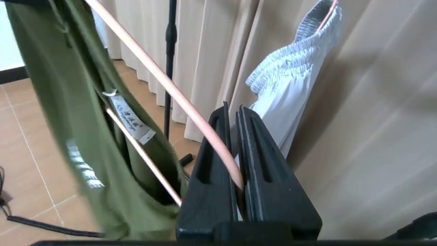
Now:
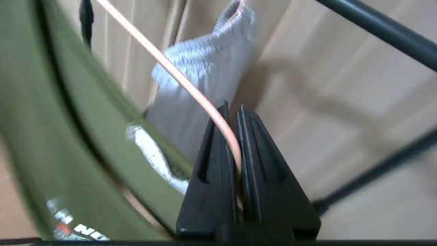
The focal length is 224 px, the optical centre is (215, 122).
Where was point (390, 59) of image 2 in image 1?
out of view
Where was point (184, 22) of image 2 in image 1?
[254, 30]
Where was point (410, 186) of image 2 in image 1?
out of view
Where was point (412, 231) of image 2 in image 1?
out of view
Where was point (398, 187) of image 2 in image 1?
out of view
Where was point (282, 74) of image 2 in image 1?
[368, 71]
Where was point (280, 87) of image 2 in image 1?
[366, 85]
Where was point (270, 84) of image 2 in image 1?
[353, 83]
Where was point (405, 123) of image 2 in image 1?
out of view
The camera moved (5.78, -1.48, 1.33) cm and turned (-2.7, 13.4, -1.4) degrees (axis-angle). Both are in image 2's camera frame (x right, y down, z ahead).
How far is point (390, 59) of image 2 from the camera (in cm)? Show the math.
Match in image 1: out of view, so can't triangulate
Estimated depth: about 39.7 cm
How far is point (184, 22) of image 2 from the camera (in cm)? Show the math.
Match in image 1: (254, 30)
Lens distortion: small
Corrected for the turn = (254, 30) rotated by (2.7, -13.4, 1.4) degrees = (204, 19)
Disparity in x = 204 - 184 = 20 px
Pixels from centre = 204 - 215 = -11 px
Depth = (focal length * move right - pixels from centre * move ahead) / disparity = (224 * 5.78 - (-11) * 1.33) / 20 = (1294.72 - (-14.63)) / 20 = 1309.35 / 20 = 65.5 cm
